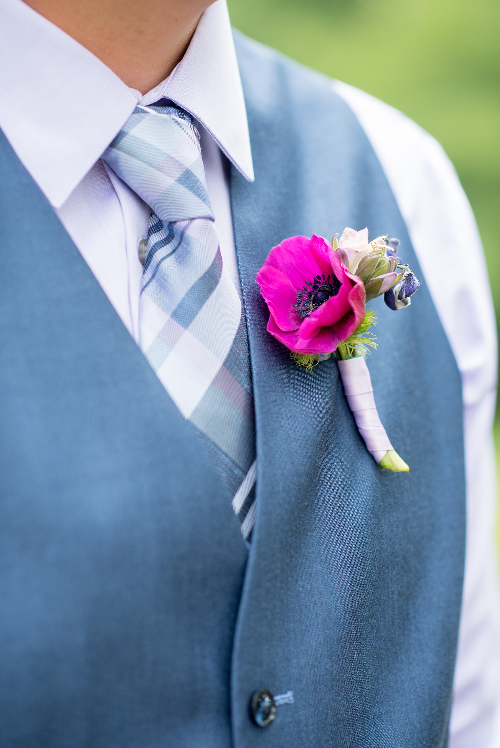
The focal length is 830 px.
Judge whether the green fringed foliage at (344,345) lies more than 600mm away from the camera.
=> nope
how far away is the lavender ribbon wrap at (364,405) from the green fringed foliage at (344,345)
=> ~28mm
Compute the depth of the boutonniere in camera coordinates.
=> ~315mm
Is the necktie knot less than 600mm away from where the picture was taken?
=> yep
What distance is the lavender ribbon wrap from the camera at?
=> ~356mm
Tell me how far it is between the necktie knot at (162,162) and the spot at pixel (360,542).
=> ~174mm
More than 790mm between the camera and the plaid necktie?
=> nope
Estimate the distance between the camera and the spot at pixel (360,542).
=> ~347mm
